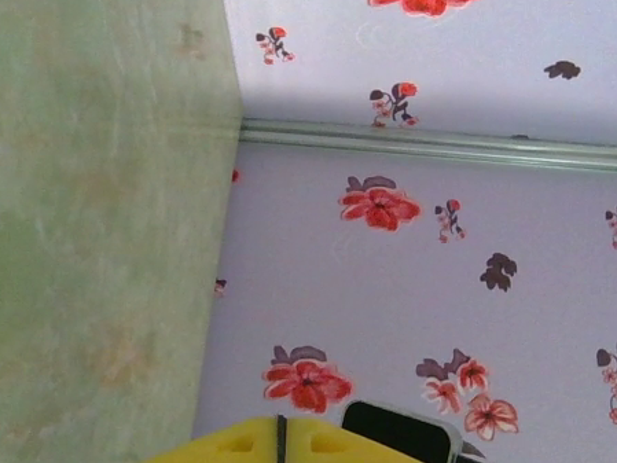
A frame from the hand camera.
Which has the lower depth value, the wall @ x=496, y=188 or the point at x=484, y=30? The point at x=484, y=30.
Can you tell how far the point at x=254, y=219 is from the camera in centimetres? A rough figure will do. ~80 cm.
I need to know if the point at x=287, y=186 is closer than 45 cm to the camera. No.
